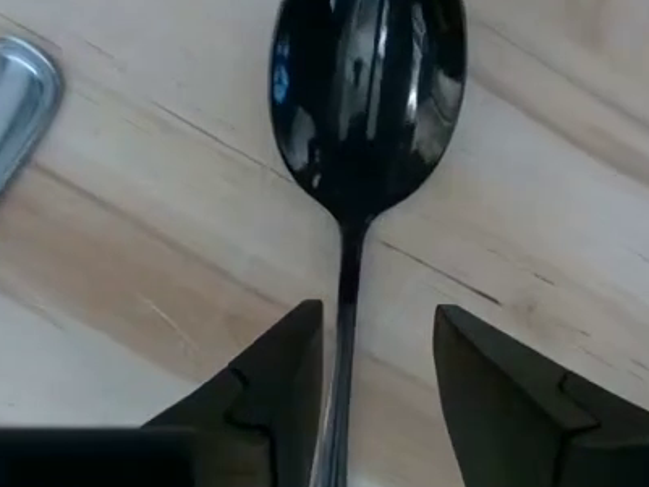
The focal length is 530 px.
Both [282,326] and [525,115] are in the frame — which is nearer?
[282,326]

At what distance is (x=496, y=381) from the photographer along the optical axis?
0.239 ft

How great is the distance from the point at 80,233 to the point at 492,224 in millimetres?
110

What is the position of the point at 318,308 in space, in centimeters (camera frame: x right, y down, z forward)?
(-0.1, 1.3, 10.2)

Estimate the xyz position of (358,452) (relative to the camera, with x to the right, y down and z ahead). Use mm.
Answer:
(10, 61, 155)

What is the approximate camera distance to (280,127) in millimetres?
116

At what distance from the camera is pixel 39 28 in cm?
13.0

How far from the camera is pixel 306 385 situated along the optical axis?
0.08m

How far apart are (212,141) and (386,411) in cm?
8.9

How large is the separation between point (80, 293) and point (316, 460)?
0.273 feet

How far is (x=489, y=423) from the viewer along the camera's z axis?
76 mm

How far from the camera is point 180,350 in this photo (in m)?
0.15

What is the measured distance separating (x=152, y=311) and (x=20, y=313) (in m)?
0.04

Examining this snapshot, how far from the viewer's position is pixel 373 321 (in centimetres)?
14.5

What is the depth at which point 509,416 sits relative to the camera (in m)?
0.07

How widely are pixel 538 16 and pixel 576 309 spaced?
0.08 metres

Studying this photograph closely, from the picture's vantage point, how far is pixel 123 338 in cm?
15.0

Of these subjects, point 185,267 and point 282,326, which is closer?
point 282,326

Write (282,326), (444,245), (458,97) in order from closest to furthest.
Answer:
(282,326) → (458,97) → (444,245)

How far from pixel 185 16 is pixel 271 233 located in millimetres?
58

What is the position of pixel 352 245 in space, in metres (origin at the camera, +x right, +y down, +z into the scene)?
(0.007, 0.000, 0.132)

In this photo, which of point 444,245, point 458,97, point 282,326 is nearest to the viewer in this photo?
point 282,326

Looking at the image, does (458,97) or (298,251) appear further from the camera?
(298,251)
